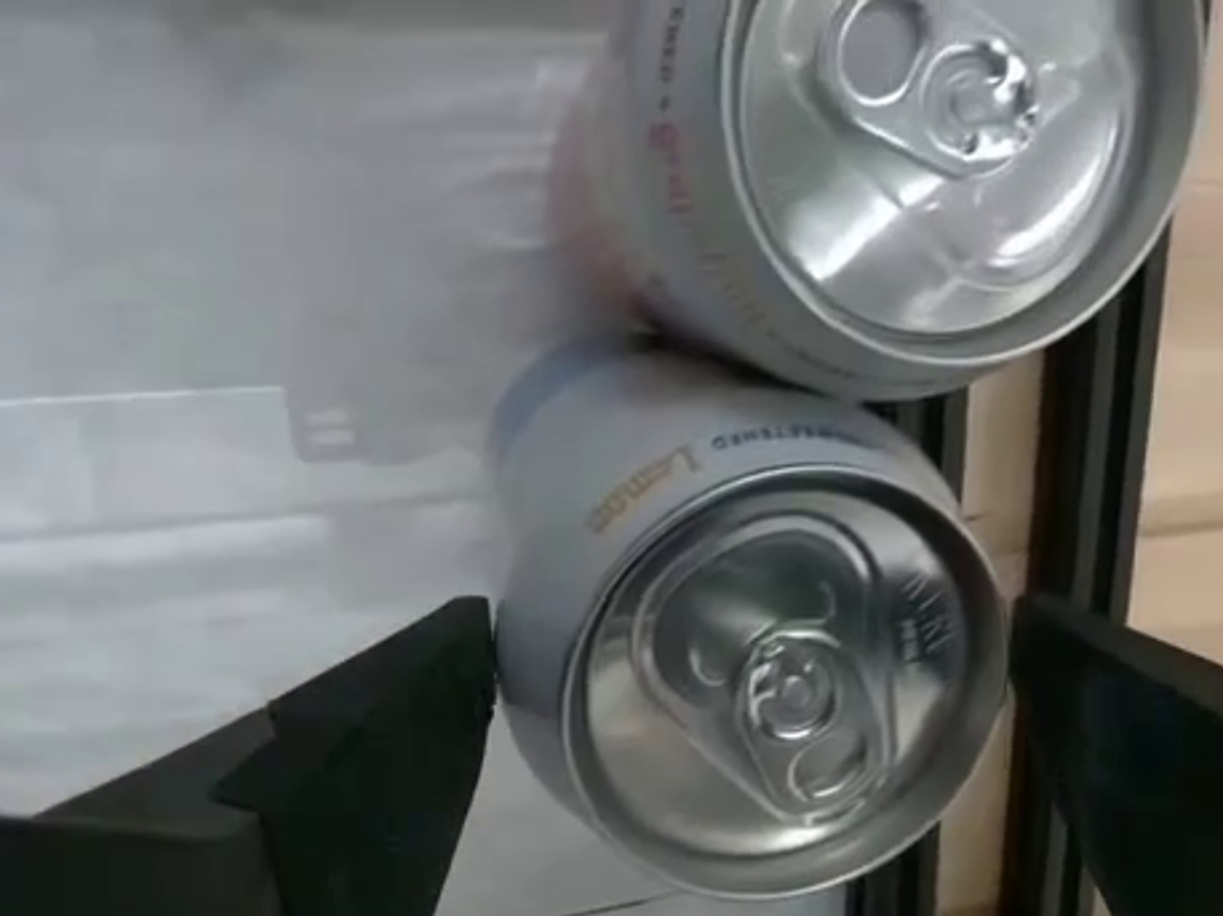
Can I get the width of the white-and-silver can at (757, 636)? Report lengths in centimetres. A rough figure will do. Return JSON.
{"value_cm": 6}

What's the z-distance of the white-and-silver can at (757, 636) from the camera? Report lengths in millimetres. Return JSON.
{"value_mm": 98}

